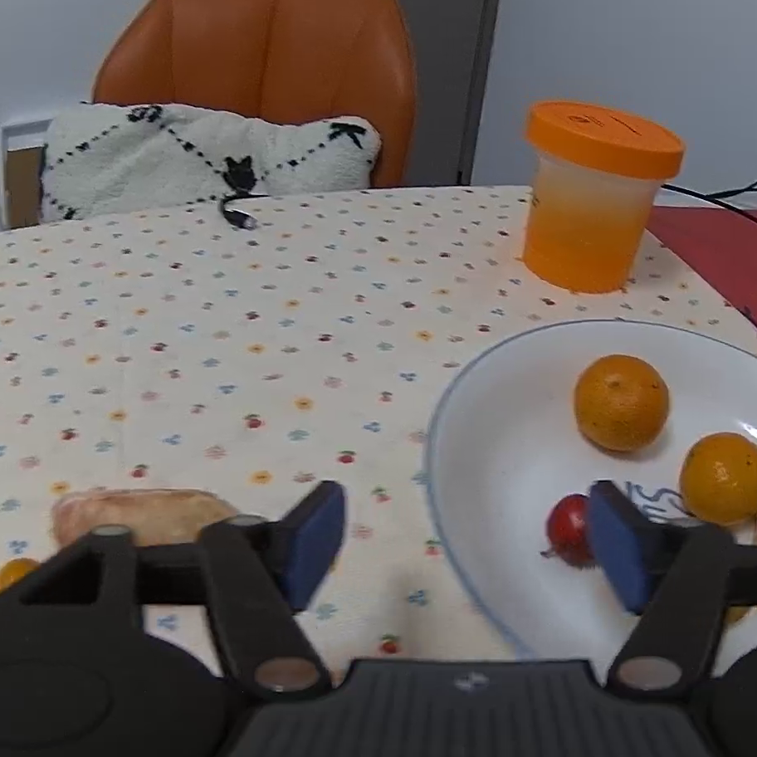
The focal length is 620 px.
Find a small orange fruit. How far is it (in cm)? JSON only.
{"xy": [621, 397], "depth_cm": 25.0}
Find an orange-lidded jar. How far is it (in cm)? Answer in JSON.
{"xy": [607, 161], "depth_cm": 33.7}
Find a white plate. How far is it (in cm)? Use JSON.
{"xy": [505, 450], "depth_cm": 24.6}
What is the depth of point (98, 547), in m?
0.08
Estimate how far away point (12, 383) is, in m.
0.25
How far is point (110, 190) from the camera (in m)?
0.66
